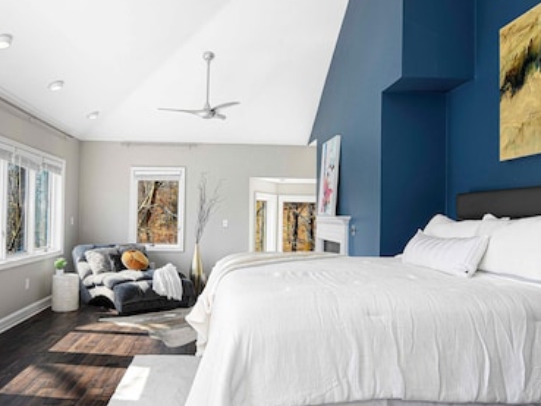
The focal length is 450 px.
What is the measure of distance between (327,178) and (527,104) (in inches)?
107

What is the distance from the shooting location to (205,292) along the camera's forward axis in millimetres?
2873

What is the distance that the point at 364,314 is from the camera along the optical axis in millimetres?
1703

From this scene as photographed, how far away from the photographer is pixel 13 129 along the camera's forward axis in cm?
460

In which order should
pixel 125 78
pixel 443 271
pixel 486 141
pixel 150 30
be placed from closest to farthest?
pixel 443 271 < pixel 486 141 < pixel 150 30 < pixel 125 78

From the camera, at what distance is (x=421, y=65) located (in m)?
3.45

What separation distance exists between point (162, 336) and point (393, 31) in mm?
3367

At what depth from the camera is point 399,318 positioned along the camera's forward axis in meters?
1.70

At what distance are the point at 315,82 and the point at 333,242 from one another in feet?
7.13

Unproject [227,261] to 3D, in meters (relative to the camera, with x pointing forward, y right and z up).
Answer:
(2.88, -0.28, -0.38)

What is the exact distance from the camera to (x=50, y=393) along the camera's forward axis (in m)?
2.81

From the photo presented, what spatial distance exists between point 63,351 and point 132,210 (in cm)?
337

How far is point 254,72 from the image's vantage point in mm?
5790

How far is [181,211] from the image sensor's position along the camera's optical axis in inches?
273

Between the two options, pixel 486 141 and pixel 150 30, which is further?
pixel 150 30

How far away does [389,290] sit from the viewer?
1.83 metres

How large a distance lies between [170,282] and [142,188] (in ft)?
6.52

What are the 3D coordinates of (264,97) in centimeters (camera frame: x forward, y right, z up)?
(626, -10, 145)

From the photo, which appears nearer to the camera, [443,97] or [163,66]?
[443,97]

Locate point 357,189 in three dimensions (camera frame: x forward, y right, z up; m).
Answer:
(4.43, 0.81, 0.12)

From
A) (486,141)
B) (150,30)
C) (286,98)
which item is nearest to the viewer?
(486,141)

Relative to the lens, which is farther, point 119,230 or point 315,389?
point 119,230

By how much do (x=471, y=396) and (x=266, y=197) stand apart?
587 centimetres
